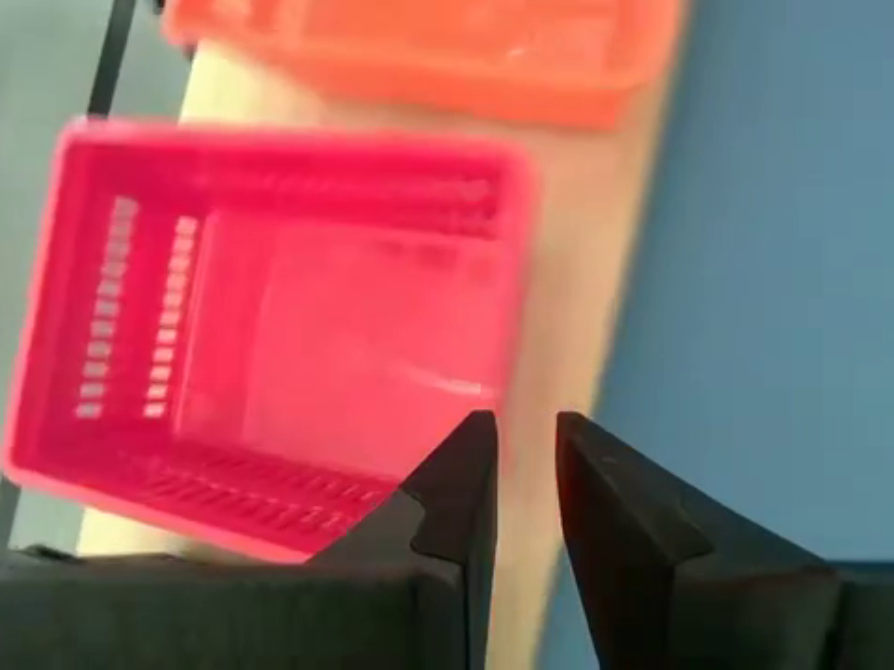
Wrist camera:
The pink-red basket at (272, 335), left of the hand or right of it?
Hmm, left.

By how much should the gripper move forward to bring its tips level with the pink-red basket?
About 12 cm, forward only.

